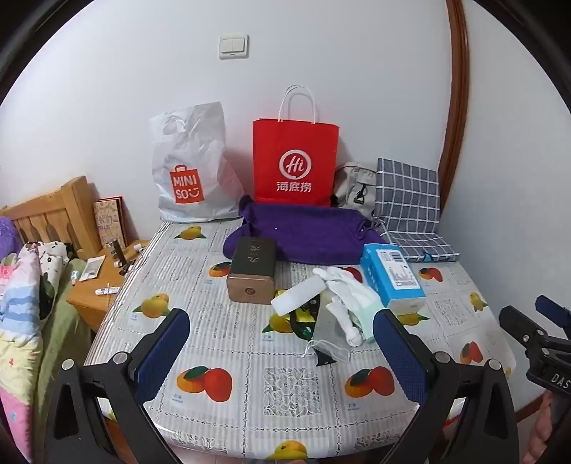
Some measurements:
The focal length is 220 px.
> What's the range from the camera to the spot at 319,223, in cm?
61 cm
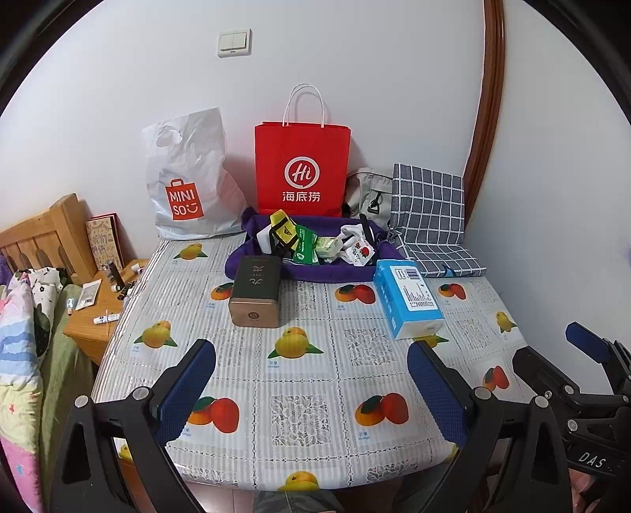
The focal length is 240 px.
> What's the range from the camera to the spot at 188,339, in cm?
37 cm
